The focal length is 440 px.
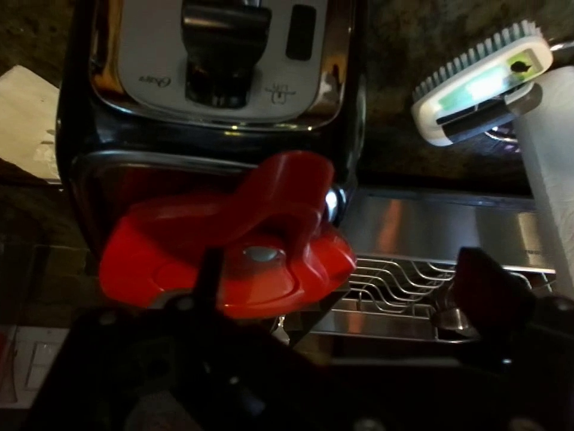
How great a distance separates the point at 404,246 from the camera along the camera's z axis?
0.444 m

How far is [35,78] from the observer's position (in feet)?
1.249

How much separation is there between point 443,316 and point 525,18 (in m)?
0.531

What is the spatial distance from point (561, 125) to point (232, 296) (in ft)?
0.928

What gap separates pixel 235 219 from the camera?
17.8cm

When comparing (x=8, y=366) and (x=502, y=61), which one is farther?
(x=8, y=366)

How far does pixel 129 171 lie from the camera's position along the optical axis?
18.8 cm

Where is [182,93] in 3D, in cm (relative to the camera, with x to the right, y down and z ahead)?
(-4.5, -5.3, 18.8)

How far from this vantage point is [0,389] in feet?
1.873

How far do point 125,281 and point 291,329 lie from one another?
1.212ft

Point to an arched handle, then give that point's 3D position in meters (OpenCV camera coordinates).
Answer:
(163, 257), at (-0.062, 0.021, 0.215)

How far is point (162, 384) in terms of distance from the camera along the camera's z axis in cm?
11.4

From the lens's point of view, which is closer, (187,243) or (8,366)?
(187,243)

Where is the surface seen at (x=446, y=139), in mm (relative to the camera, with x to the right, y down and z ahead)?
(126, -61, 358)

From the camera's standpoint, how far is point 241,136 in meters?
0.187

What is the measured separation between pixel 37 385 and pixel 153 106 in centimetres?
58.9

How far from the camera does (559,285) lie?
0.325 metres
